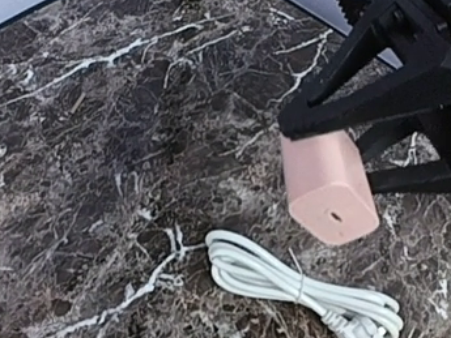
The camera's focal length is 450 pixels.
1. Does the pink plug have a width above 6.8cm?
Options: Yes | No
No
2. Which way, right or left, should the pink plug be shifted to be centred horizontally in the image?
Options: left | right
left
